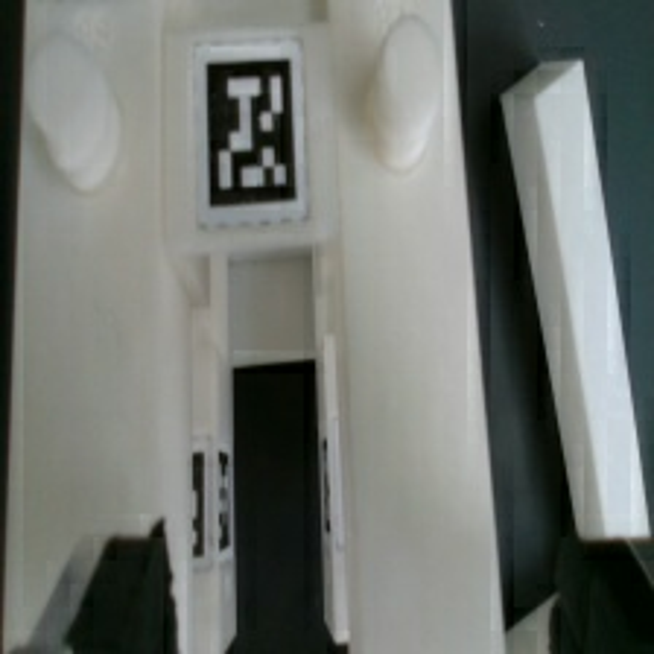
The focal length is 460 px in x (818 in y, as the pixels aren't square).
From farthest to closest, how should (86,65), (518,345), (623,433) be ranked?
(518,345) > (623,433) > (86,65)

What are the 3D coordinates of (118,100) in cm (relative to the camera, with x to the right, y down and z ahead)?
(-4.8, -2.8, 10.4)

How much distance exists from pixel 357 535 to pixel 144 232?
0.06 m

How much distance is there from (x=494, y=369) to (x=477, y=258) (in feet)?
0.11

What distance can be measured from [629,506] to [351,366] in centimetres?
17.2

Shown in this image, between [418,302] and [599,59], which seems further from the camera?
[599,59]

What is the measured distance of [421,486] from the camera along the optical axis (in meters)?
0.10

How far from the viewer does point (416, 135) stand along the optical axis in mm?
102

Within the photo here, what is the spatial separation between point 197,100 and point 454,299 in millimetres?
64

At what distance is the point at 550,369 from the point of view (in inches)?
8.89

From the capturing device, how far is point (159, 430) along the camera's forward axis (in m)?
0.10

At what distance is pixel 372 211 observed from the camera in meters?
0.11

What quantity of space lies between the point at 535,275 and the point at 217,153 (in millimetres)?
164

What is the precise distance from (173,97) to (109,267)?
26mm

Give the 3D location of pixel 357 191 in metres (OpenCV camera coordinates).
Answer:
(0.006, -0.017, 0.107)

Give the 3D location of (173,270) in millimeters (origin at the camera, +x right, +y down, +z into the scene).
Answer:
(-38, -7, 110)

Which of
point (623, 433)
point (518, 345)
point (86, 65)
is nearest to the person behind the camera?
point (86, 65)

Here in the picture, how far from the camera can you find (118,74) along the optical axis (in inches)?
4.12

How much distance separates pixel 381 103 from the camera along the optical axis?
0.335 ft

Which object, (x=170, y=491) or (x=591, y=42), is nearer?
(x=170, y=491)

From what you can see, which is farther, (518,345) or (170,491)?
(518,345)

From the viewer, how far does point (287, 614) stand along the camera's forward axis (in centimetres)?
23.5

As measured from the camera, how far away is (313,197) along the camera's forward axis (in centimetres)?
10.6
